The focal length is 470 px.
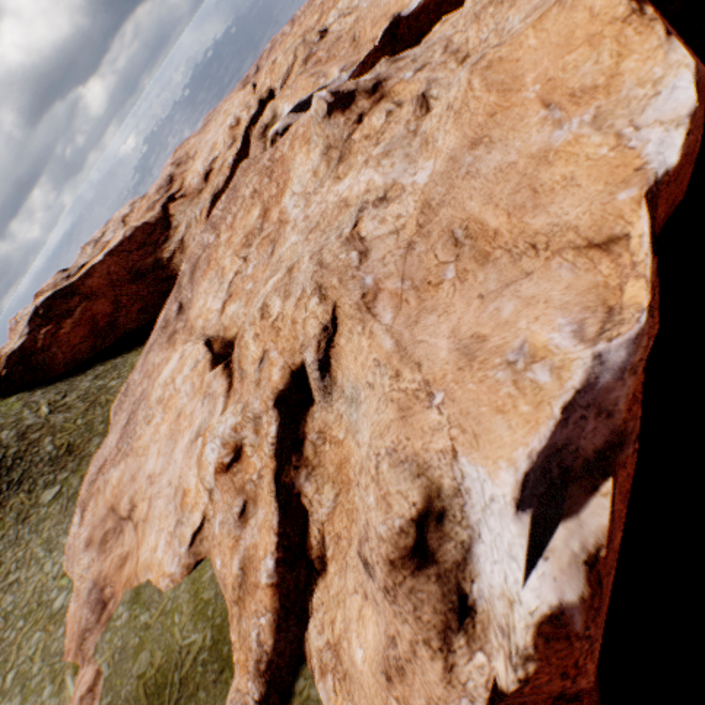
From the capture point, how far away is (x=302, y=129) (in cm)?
3529

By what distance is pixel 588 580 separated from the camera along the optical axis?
32.4 ft

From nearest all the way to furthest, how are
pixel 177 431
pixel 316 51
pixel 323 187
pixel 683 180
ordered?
1. pixel 683 180
2. pixel 177 431
3. pixel 323 187
4. pixel 316 51

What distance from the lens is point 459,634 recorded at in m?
12.1

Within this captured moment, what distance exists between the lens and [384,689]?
1352cm

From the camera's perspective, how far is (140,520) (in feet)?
84.8

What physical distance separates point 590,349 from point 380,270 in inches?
377

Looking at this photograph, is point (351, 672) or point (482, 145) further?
point (482, 145)

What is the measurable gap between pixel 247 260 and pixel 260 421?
54.1ft

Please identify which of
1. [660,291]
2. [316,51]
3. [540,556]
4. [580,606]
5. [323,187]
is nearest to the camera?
[580,606]

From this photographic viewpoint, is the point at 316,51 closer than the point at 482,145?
No

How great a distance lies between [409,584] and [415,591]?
8.6 inches

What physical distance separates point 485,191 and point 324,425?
1145 centimetres

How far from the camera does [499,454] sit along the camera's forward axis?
1191 cm

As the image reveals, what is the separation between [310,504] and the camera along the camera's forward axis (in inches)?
728

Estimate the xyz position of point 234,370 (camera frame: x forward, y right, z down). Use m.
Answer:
(26.29, -6.59, 0.89)

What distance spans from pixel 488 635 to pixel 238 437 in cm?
1282

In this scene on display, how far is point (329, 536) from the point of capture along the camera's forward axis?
58.6 ft

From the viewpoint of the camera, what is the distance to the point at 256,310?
920 inches

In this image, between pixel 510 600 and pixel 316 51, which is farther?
pixel 316 51

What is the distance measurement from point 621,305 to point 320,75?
36.9 meters

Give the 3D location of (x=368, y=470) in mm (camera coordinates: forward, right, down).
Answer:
(14524, 490, 3540)

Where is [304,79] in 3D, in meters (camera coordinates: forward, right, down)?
(40.61, -4.39, -24.82)
